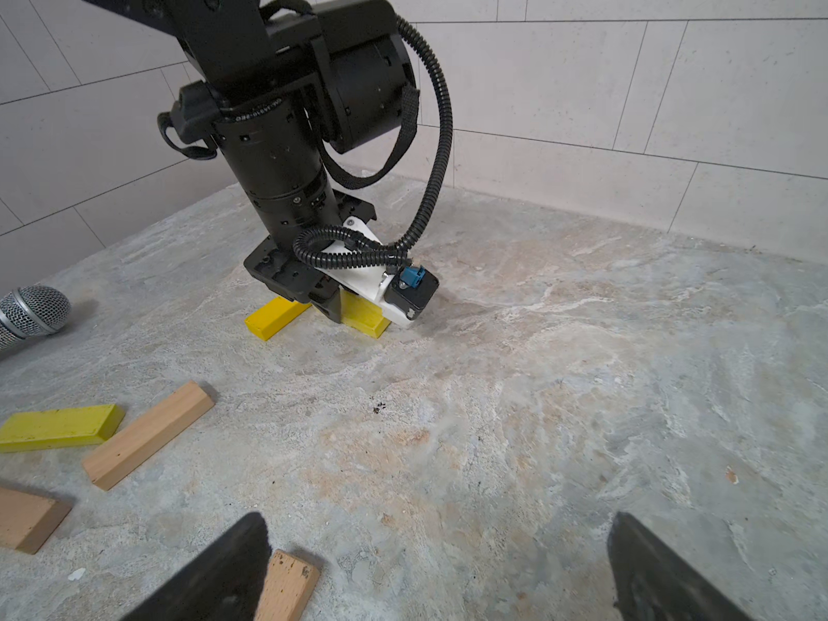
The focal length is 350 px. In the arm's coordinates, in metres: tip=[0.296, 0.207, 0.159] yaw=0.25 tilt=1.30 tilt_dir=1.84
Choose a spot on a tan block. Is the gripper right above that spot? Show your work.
Tan block: pixel (285, 582)
Spot straight below the gripper: below the image
Offset right in the image ≈ -0.096 m
Offset up in the image ≈ 0.023 m
Image right, in the arm's axes = (cos(yaw), sin(yaw)) = (cos(0.25), sin(0.25)) = (0.969, 0.247)
Image up, in the arm's axes = (-sin(yaw), cos(yaw)) = (-0.247, 0.969)
Move = offset right × image right + offset up × image up = -0.096 × (0.969, 0.247) + 0.023 × (-0.247, 0.969) = (-0.099, -0.001) m
Target = tip + move = (0.296, 0.207) + (-0.099, -0.001) = (0.197, 0.206) m
Length of the move = √((-0.099)² + (-0.001)²) = 0.099 m
Lined up (within 0.02 m)? 0.099 ≥ 0.02, so no
